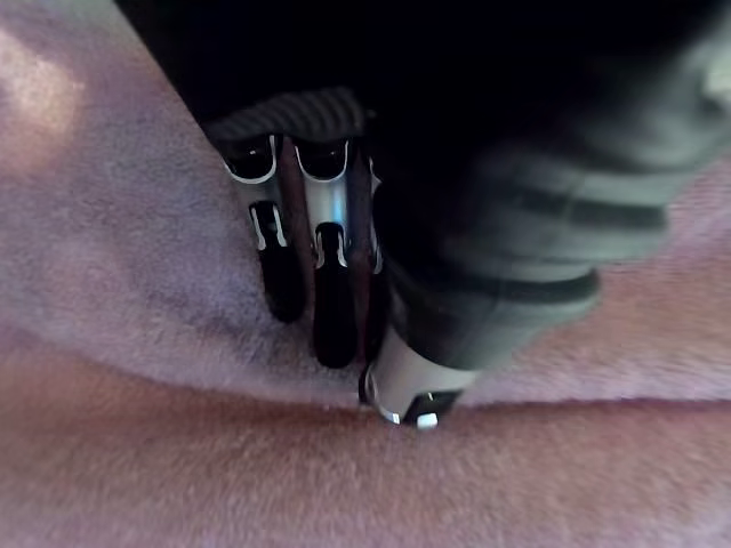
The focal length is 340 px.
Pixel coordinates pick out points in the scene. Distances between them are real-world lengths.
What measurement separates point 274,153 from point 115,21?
0.357ft

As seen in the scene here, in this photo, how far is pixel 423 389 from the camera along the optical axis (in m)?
0.092

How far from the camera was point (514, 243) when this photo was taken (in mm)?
60

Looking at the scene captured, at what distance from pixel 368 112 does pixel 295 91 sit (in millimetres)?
21

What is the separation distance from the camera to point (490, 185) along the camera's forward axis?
55 millimetres

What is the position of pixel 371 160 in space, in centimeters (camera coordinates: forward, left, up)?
(7.5, 0.1, 2.7)

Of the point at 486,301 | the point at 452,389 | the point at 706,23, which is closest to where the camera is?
the point at 706,23

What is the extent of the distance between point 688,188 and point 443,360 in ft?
0.293

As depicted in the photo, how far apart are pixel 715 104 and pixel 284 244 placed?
110 mm

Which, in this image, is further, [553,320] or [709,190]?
[709,190]

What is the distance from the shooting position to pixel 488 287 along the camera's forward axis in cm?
6.6

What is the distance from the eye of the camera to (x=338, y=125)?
3.46 inches

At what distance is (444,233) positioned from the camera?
6.3cm

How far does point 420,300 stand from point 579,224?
3.2 cm

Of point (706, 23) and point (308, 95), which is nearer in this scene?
point (706, 23)

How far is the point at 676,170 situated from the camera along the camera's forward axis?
5.2 cm

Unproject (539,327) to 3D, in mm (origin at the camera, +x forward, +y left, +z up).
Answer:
(72, -34, -9)

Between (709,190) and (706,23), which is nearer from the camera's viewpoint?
(706,23)

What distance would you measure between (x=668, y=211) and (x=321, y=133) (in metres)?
0.102

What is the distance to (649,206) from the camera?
57 mm

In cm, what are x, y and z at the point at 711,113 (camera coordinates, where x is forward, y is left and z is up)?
(4.7, -4.6, 2.4)

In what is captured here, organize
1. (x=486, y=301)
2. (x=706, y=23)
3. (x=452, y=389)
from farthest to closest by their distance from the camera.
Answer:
(x=452, y=389)
(x=486, y=301)
(x=706, y=23)

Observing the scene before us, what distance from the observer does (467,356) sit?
0.269 feet
